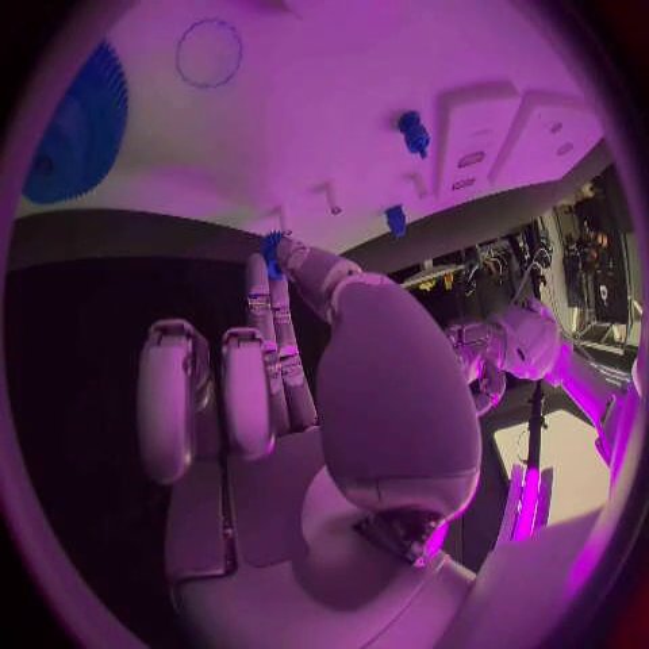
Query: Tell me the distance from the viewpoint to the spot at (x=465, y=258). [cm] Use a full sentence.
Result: The estimated depth of the spot at (x=465, y=258) from the camera is 110.1 cm.
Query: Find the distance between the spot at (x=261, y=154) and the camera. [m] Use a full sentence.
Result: From where the picture was taken, the spot at (x=261, y=154) is about 0.081 m away.
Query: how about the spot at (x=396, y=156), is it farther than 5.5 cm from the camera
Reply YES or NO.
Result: YES
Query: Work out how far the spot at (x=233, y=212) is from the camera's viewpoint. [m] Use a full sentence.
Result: Looking through the camera, the spot at (x=233, y=212) is about 0.119 m away.
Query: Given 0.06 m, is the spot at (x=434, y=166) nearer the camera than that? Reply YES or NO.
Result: NO
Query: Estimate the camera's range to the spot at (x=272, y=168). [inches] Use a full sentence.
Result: The camera is separated from the spot at (x=272, y=168) by 3.6 in.
